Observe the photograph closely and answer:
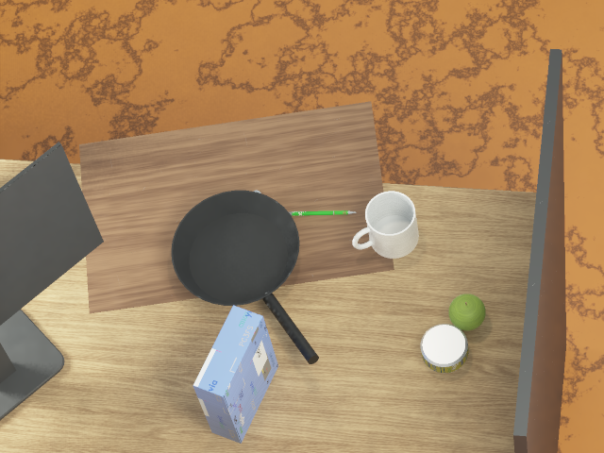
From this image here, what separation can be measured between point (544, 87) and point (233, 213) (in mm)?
1149

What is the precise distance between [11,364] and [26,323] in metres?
0.10

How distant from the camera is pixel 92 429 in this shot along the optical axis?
3.83 m

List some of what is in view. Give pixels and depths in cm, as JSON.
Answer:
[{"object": "can", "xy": [444, 348], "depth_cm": 378.1}, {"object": "box", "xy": [236, 374], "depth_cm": 361.8}]

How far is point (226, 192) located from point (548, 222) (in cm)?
75.6

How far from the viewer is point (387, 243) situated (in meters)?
3.86

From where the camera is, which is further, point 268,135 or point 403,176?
point 403,176

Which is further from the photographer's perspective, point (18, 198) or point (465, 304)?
point (465, 304)

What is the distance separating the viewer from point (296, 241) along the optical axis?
12.822 ft

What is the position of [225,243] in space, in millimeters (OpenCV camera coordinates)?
(-144, 33, 3965)

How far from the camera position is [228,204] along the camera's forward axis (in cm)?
398.1

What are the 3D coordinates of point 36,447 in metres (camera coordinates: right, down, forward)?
(-0.480, 0.400, 3.822)

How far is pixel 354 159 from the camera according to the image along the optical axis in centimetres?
402.2

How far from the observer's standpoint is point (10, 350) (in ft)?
12.82

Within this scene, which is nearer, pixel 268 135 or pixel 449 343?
pixel 449 343

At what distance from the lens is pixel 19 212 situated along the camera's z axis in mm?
3586

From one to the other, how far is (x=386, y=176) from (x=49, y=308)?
1115 millimetres

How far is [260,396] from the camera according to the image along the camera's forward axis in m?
3.79
